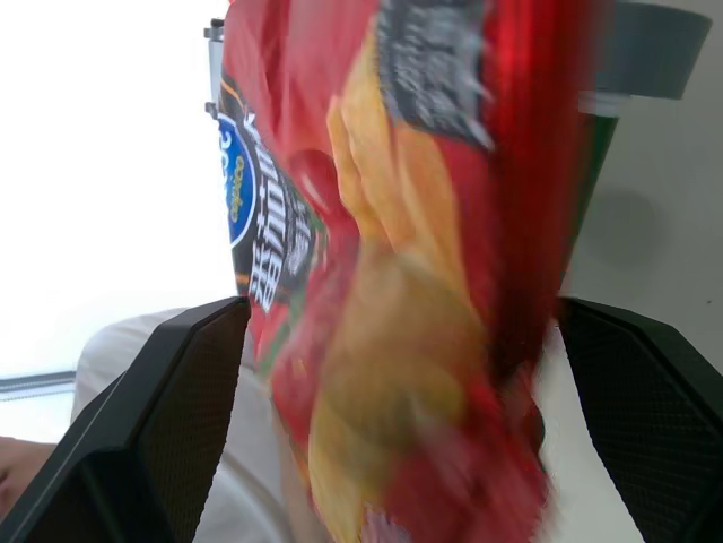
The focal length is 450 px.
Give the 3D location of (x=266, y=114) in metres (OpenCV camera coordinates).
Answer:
(-0.028, -0.046, 0.129)

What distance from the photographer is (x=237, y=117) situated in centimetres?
15.1

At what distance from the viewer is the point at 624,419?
0.076 metres

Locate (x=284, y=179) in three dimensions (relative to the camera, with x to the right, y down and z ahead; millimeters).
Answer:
(-23, -28, 132)

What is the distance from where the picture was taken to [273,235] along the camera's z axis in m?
0.148

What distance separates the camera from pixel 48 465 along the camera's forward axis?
58mm

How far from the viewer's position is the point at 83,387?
0.576 meters

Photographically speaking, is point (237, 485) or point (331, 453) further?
point (237, 485)

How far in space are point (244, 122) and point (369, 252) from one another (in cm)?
8.6

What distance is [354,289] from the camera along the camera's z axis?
9.1 cm

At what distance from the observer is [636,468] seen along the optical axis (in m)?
0.074

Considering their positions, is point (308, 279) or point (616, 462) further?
point (308, 279)

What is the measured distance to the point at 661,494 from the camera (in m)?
0.069

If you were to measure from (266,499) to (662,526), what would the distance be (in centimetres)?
61.4

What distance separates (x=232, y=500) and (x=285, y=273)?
21.85 inches

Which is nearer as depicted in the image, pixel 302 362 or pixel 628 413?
pixel 628 413

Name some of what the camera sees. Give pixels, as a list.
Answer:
- bag (384, 283)

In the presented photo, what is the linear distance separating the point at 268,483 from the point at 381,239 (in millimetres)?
617
